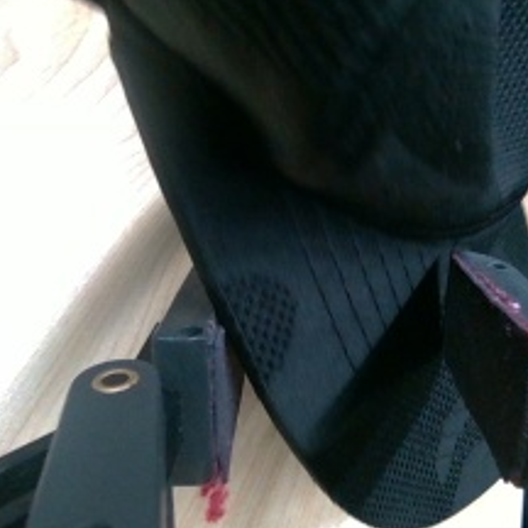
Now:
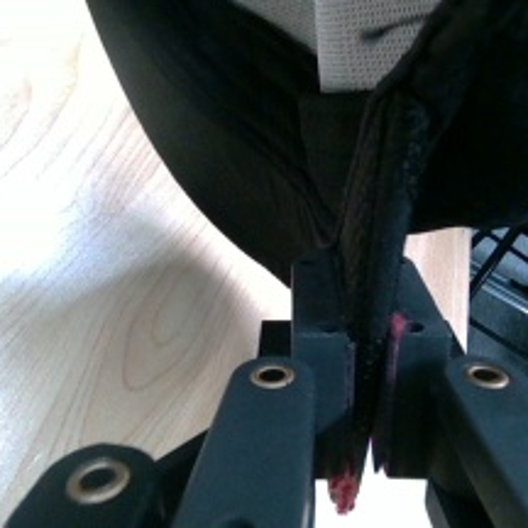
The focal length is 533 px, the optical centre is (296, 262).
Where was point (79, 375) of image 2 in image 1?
hidden
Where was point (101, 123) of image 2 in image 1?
hidden
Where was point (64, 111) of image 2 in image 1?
hidden
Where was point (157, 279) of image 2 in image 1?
hidden
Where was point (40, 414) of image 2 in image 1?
hidden
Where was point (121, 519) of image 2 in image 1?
on the gripper
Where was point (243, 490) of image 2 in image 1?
on the gripper
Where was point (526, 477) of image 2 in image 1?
on the gripper
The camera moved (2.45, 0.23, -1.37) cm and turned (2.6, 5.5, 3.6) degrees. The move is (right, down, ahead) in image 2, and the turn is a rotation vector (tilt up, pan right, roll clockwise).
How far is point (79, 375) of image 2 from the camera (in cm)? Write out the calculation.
Match in image 1: hidden, so can't triangulate
Estimated depth ≈ 25.5 cm
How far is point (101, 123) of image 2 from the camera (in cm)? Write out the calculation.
Match in image 1: hidden, so can't triangulate
Estimated depth ≈ 40.3 cm
